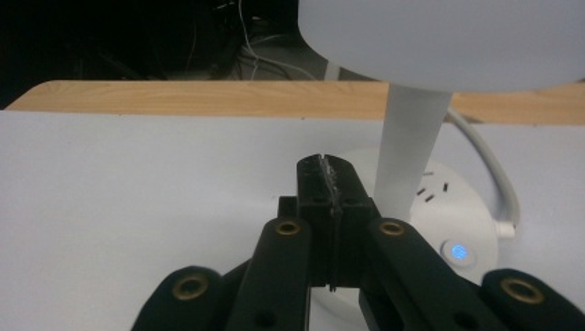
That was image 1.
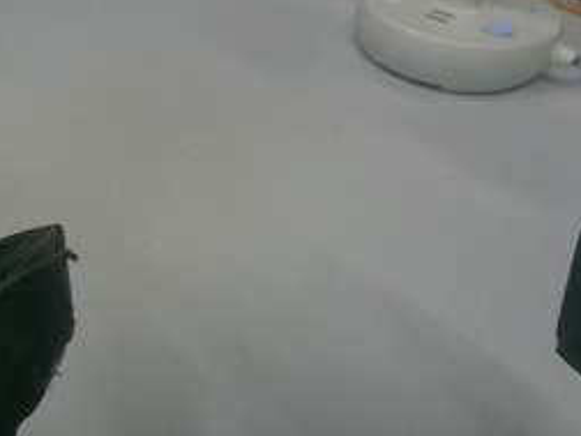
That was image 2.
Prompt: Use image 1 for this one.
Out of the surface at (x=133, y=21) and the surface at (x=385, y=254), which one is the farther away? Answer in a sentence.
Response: For the surface at (x=133, y=21) versus the surface at (x=385, y=254), the deeper object is the surface at (x=133, y=21).

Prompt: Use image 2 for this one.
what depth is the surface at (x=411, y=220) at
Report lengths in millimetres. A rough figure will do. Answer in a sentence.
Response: From the lens, the surface at (x=411, y=220) is about 210 millimeters away.

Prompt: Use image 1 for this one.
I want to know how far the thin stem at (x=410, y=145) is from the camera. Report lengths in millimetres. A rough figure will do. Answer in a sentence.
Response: From where the picture was taken, the thin stem at (x=410, y=145) is about 126 millimeters away.

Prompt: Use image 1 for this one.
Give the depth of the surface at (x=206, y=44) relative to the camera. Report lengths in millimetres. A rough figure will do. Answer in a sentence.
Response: Relative to the camera, the surface at (x=206, y=44) sits at a depth of 1365 millimeters.

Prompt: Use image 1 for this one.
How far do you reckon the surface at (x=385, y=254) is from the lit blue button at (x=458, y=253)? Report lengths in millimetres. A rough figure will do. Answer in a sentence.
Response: The distance separating the surface at (x=385, y=254) and the lit blue button at (x=458, y=253) is roughly 117 millimeters.

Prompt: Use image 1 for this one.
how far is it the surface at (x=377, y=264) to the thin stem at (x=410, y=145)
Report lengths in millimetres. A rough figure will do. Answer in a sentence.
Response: The distance of the surface at (x=377, y=264) from the thin stem at (x=410, y=145) is about 73 millimeters.

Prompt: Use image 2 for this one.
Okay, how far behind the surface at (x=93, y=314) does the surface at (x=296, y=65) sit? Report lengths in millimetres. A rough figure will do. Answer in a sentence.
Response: From the viewpoint, the surface at (x=296, y=65) is farther than the surface at (x=93, y=314) by approximately 131 millimeters.

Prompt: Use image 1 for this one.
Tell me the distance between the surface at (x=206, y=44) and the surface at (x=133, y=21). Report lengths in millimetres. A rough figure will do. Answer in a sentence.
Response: The estimated distance from the surface at (x=133, y=21) to the surface at (x=206, y=44) is 300 millimeters.

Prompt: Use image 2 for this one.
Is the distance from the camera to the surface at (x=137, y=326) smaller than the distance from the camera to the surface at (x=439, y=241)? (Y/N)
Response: Y.

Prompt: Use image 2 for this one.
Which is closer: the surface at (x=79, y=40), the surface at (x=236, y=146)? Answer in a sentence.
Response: Comparing how far the surface at (x=79, y=40) and the surface at (x=236, y=146) are from the camera, the nearer is the surface at (x=236, y=146).

